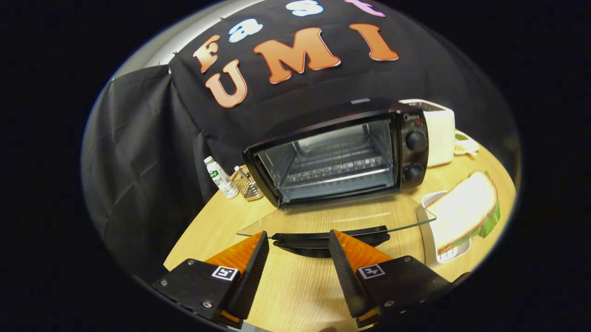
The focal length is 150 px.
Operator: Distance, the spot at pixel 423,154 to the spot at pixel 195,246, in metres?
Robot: 0.655m
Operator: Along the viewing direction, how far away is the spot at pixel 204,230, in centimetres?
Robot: 40.2cm
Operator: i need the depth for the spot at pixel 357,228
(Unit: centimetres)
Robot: 24.1cm
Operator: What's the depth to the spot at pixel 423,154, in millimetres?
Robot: 189mm
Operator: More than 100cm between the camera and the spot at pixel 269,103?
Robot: no
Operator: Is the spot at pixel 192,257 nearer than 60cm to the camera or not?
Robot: yes
